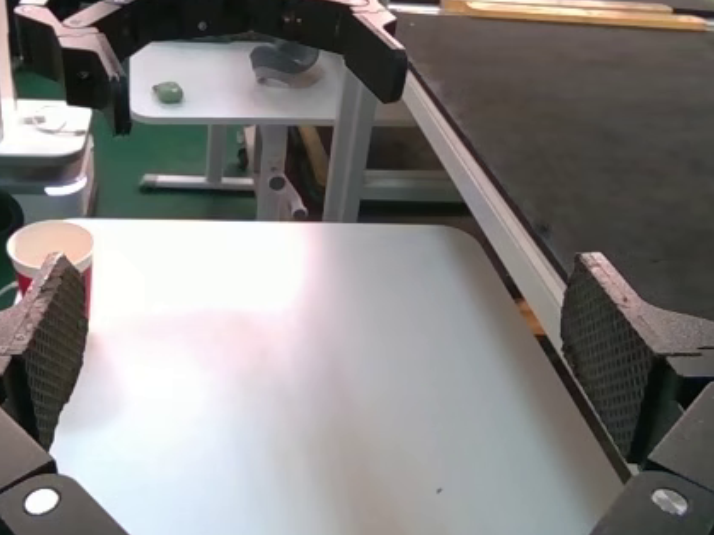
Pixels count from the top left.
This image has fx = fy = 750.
<question>Compare point column 508, row 440 with point column 239, row 251: which one is closer to the camera?</question>
<answer>point column 508, row 440</answer>
<question>Compare point column 121, row 501 with point column 234, row 404: which one is closer to the camera?</question>
<answer>point column 121, row 501</answer>
<question>Compare point column 653, row 179 with point column 82, row 195: which one is closer to the camera?</question>
<answer>point column 653, row 179</answer>
<question>Distance from camera to point column 89, row 465: does it exceed 80 cm? True or false?</question>
<answer>false</answer>
<question>How far are point column 234, row 404 and point column 508, row 440 from each other, in cm?</question>
<answer>25.8 cm</answer>
